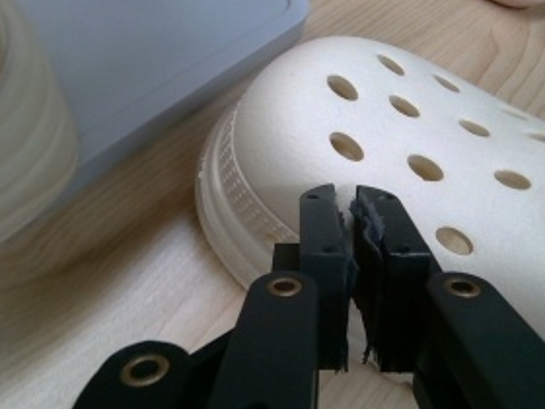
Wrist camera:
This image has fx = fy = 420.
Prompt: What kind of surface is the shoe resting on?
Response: The shoe is resting on a light wood-grain surface.

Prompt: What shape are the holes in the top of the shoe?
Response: Round or oval

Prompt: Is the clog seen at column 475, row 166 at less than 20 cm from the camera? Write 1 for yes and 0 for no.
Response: 1

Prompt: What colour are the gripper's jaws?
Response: Black

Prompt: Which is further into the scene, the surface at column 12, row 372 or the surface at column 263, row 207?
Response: The surface at column 12, row 372.

